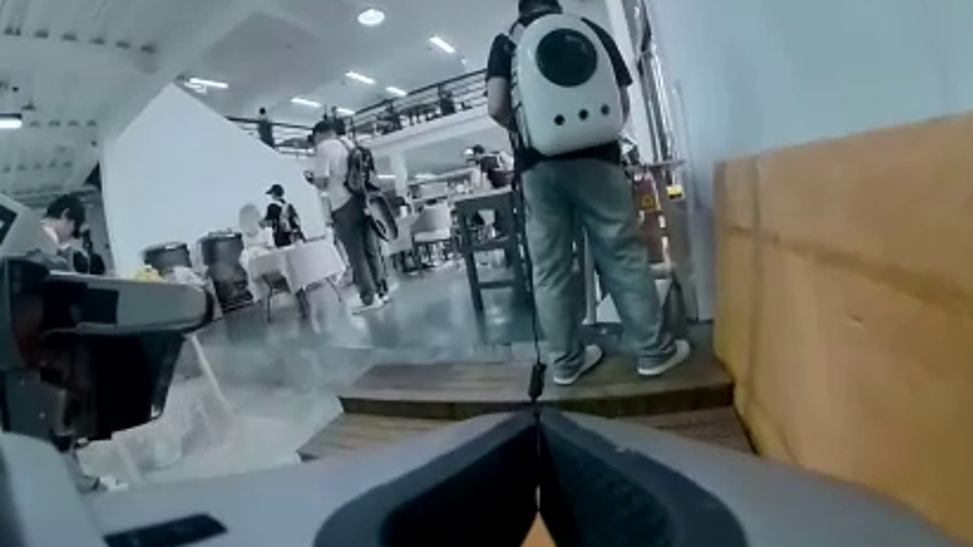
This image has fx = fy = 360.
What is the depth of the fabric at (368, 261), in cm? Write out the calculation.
True span ≈ 81.3 cm
Opposite edges: (346, 204), (380, 293)
Apparent span = √((380 - 346)² + (293 - 204)²) = 95 px
Depth = focal length · true span / apparent span = 360 · 81.3 / 95 = 308.1 cm
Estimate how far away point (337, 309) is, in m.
3.00
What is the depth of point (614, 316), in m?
1.78
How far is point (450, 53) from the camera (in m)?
6.33
